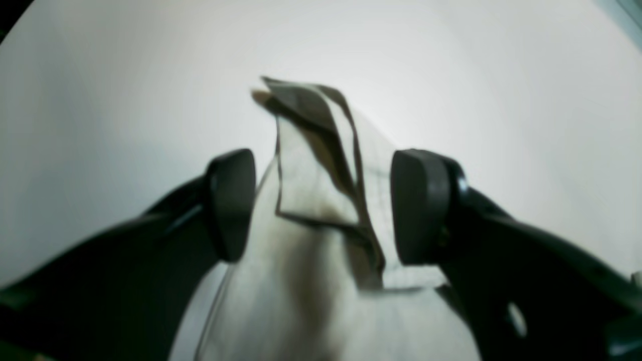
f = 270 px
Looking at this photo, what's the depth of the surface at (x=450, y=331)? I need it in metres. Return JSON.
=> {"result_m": 0.186}
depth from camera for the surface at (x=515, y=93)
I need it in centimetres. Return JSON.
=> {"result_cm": 25.4}
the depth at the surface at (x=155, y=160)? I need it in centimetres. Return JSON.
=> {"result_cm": 16.9}
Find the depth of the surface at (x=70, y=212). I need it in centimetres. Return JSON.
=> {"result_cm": 15.5}
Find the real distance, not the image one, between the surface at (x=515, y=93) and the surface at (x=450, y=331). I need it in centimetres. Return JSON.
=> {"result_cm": 21.9}
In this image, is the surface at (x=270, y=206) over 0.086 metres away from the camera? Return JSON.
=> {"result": true}
